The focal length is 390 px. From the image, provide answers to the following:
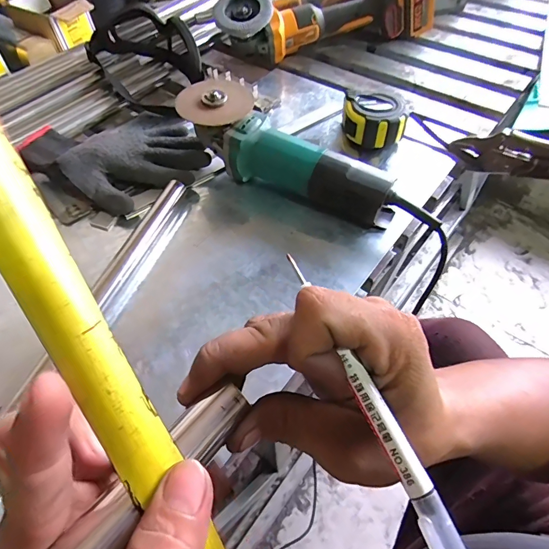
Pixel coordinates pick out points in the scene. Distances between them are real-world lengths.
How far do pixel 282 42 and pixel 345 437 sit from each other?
643 millimetres

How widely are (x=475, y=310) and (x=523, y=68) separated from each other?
0.890 metres

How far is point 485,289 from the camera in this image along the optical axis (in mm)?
1362

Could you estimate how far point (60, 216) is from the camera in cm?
46.2

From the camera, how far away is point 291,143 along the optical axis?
43.7cm

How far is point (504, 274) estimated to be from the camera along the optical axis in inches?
54.35

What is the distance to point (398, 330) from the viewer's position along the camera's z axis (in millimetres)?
176

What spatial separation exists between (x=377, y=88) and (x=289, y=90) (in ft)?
0.464

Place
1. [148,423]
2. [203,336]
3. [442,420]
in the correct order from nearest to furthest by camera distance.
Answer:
[148,423]
[442,420]
[203,336]

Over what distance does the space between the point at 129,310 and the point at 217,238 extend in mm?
123

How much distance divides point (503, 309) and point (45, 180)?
1.355 m

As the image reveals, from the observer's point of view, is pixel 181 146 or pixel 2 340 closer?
pixel 2 340

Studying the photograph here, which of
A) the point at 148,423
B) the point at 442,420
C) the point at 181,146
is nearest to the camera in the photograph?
the point at 148,423

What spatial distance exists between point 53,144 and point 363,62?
0.523 m

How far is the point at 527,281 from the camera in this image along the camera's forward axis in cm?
135.0

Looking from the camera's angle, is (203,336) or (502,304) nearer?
(203,336)

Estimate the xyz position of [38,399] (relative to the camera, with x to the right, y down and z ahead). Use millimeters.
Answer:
(-74, 39, 121)

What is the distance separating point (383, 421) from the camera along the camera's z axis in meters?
0.170

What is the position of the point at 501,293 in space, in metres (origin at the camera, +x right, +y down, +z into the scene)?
(0.785, 0.067, 1.334)

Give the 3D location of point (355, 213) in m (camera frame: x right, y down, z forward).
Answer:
(0.090, -0.068, 0.430)

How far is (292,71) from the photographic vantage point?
2.136ft

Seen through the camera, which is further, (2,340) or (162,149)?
(162,149)

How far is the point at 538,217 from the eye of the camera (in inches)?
59.60
